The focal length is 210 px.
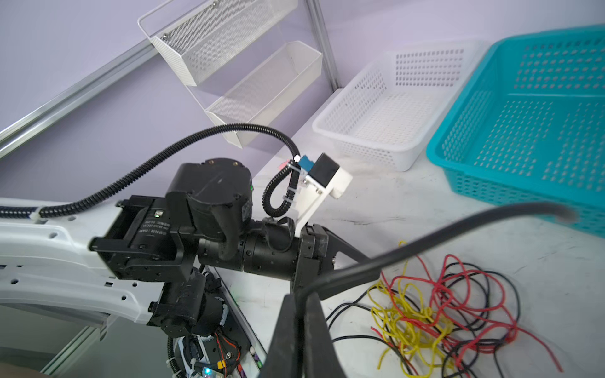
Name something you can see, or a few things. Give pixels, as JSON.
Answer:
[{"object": "black cable", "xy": [458, 227]}]

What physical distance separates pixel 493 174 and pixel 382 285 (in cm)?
21.3

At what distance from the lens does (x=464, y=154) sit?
0.41m

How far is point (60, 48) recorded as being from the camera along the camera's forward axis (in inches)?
15.58

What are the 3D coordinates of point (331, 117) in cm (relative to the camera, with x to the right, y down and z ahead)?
(8.7, -16.0, 55.9)

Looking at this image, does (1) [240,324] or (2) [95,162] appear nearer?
(1) [240,324]

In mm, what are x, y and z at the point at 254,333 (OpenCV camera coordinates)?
(-81, 256, 386)

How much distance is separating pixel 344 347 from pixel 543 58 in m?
0.61

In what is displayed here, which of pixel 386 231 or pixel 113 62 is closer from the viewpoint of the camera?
pixel 386 231

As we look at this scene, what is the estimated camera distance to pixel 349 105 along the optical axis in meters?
0.59

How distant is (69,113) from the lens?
1.387 feet

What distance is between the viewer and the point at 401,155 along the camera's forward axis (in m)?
0.40

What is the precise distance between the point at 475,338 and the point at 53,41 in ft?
2.63

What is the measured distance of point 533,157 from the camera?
1.197 feet

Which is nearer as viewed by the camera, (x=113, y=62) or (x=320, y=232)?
(x=320, y=232)

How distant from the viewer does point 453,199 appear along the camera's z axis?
0.38 meters

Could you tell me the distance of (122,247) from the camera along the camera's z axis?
0.651 ft

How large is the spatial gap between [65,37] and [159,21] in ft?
0.55
